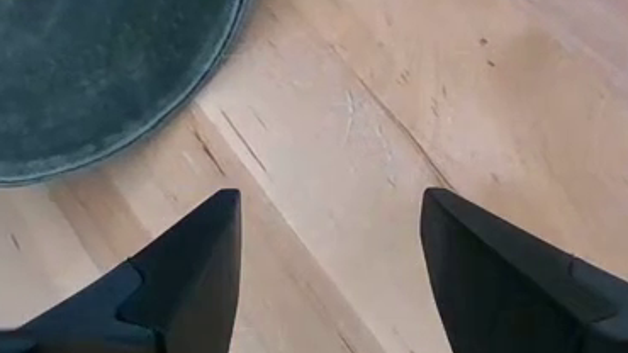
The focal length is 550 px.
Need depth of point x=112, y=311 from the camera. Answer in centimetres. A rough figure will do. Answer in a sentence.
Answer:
Relative to the camera, point x=112, y=311 sits at a depth of 6 centimetres.
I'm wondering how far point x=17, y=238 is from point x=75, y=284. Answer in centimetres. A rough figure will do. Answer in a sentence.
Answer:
Point x=75, y=284 and point x=17, y=238 are 3 centimetres apart.
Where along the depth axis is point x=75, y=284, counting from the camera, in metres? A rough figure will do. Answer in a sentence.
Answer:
Along the camera's viewing axis, point x=75, y=284 is 0.20 metres out.
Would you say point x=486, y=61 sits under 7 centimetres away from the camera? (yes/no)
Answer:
No
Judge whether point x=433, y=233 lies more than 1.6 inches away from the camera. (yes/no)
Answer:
Yes
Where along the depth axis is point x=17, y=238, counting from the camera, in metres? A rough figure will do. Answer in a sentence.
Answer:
From the lens, point x=17, y=238 is about 0.21 metres away.
